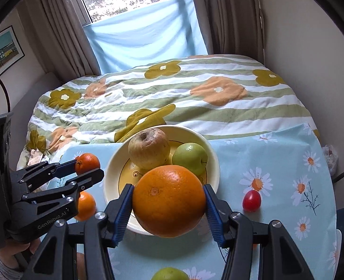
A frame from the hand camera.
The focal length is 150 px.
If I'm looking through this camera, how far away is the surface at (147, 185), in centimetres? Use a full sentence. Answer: From the lens, the surface at (147, 185) is about 9.8 cm away.
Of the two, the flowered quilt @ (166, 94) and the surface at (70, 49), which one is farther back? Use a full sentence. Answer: Ranking the flowered quilt @ (166, 94) and the surface at (70, 49) by depth, the farther comes out as the surface at (70, 49).
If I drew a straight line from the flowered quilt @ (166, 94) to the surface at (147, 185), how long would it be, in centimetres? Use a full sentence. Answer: The distance of the flowered quilt @ (166, 94) from the surface at (147, 185) is about 70.8 cm.
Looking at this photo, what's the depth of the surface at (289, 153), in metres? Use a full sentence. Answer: Looking through the camera, the surface at (289, 153) is about 0.222 m away.
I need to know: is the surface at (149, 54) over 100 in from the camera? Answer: Nope.
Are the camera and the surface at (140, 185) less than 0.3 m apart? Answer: Yep.
